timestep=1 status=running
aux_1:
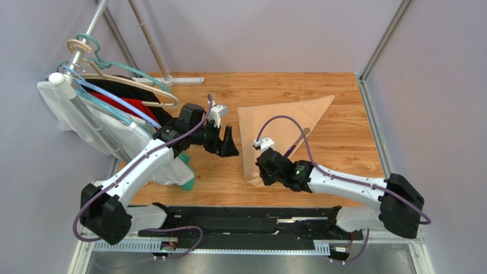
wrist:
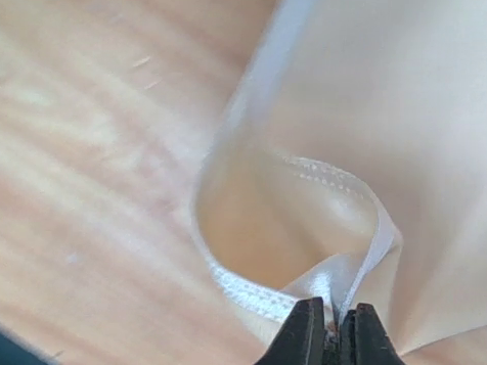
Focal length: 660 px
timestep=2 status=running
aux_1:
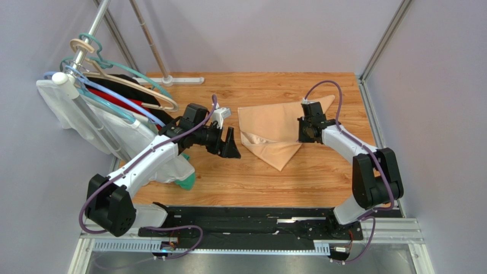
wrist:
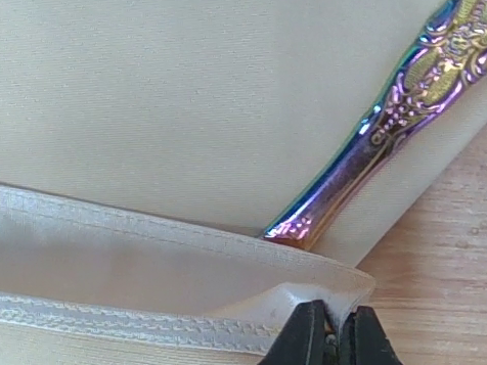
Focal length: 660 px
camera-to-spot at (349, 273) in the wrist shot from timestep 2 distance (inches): 7.4
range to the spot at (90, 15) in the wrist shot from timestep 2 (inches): 7.5
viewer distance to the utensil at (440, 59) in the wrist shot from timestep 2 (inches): 6.8
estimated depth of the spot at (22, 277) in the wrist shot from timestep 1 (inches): 9.7
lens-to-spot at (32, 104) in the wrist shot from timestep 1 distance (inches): 9.4
